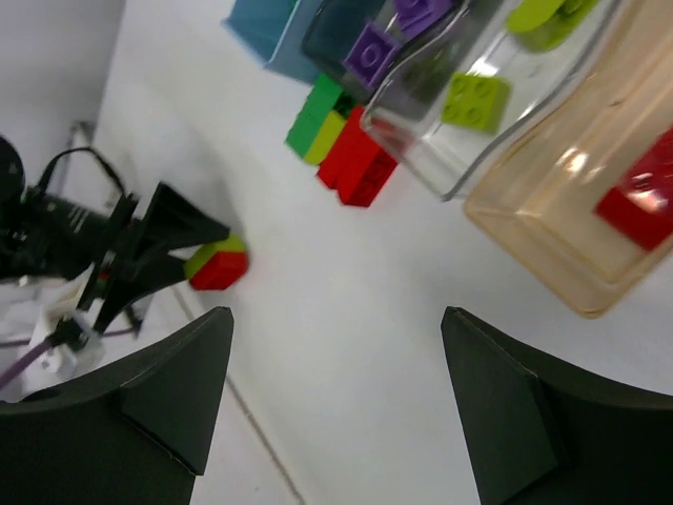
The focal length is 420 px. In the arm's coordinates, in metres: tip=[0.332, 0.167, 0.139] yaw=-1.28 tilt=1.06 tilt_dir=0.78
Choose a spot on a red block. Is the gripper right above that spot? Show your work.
Red block: pixel (225, 267)
Where the gripper would land: (491, 295)
Error right in the image ≈ -0.251 m
Error up in the image ≈ 0.019 m
Image right, in the arm's axes = (cos(yaw), sin(yaw)) = (cos(-1.28), sin(-1.28)) = (0.287, -0.958)
Image up, in the arm's axes = (-sin(yaw), cos(yaw)) = (0.958, 0.287)
Move = error right × image right + error up × image up = -0.251 × (0.287, -0.958) + 0.019 × (0.958, 0.287) = (-0.054, 0.246) m
Target = tip + move = (0.332, 0.167) + (-0.054, 0.246) = (0.278, 0.413) m
Distance to move = √((-0.054)² + 0.246²) = 0.252 m
Lined up (within 0.02 m)? 0.252 ≥ 0.02, so no
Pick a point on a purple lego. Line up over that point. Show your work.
Purple lego: pixel (372, 52)
Where the gripper would land: (491, 295)
Error right in the image ≈ -0.058 m
Error up in the image ≈ 0.160 m
Image right, in the arm's axes = (cos(yaw), sin(yaw)) = (cos(-1.28), sin(-1.28)) = (0.287, -0.958)
Image up, in the arm's axes = (-sin(yaw), cos(yaw)) = (0.958, 0.287)
Move = error right × image right + error up × image up = -0.058 × (0.287, -0.958) + 0.160 × (0.958, 0.287) = (0.137, 0.101) m
Target = tip + move = (0.332, 0.167) + (0.137, 0.101) = (0.469, 0.268) m
Distance to move = √(0.137² + 0.101²) = 0.170 m
Lined up before the move (within 0.02 m)? 0.170 ≥ 0.02, so no
